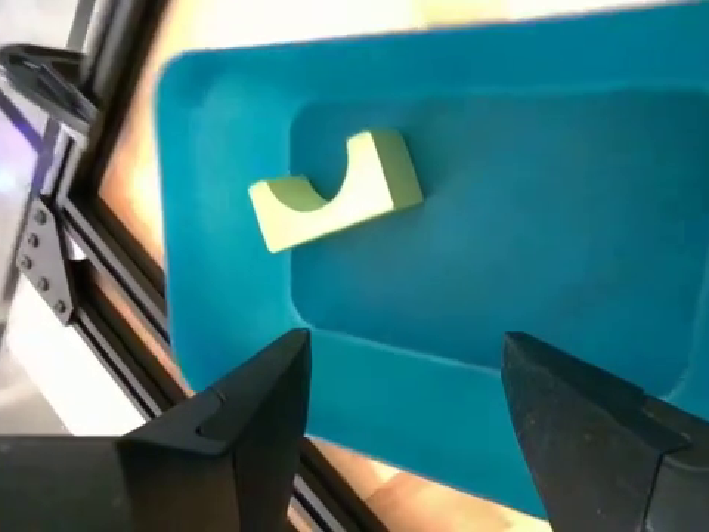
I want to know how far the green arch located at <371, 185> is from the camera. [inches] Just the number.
6.7
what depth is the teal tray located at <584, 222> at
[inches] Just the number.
6.6
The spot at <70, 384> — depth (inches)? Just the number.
14.2
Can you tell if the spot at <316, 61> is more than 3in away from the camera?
Yes.
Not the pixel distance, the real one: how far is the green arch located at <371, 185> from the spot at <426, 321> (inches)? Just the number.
2.7
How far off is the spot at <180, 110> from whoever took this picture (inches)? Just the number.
6.6
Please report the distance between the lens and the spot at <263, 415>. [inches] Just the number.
2.8
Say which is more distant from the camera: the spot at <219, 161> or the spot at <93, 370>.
spot at <93, 370>
